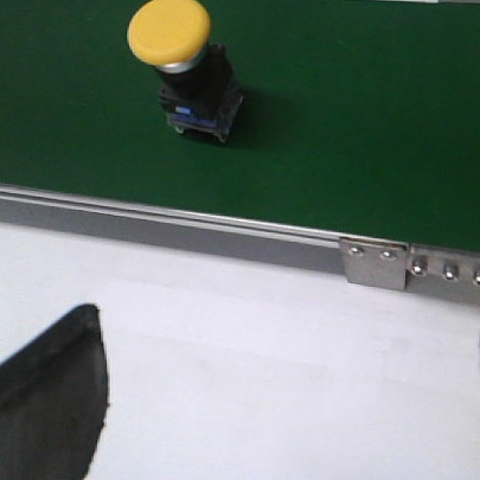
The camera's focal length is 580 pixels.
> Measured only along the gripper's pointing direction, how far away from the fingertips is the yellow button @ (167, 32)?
Around 16.6 cm.
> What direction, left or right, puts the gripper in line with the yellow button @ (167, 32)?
Left.
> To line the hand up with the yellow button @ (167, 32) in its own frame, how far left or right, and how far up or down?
Left 5.7 cm and up 4.2 cm.
